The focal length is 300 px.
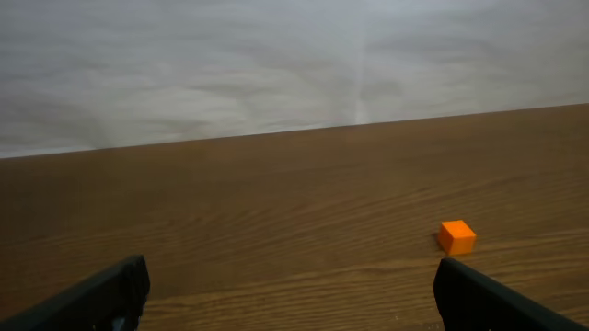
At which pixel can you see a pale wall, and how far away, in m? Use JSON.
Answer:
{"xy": [277, 64], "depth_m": 0.580}

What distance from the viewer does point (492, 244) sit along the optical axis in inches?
13.40

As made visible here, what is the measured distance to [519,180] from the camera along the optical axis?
1.488ft

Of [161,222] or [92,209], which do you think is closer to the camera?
[161,222]

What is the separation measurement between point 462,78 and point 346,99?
269mm

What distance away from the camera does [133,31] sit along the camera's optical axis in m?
0.51

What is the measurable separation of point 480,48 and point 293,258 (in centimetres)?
61.8

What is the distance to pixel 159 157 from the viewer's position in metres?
0.56

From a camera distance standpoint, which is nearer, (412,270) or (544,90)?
(412,270)

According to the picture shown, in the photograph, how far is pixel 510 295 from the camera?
69 millimetres

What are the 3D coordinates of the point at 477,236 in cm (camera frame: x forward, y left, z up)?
(35.2, -22.5, -8.4)

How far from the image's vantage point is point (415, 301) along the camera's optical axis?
0.28 m

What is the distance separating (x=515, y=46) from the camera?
64.3 centimetres

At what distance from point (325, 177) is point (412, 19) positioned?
37.2 cm

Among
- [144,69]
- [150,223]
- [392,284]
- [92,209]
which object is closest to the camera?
[392,284]

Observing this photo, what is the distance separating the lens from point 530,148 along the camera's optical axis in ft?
1.79

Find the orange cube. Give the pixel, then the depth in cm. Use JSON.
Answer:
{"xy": [457, 235], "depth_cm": 31.9}

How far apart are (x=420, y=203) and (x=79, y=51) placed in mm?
609

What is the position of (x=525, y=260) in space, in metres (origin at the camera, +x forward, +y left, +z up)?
(0.314, -0.252, -0.100)
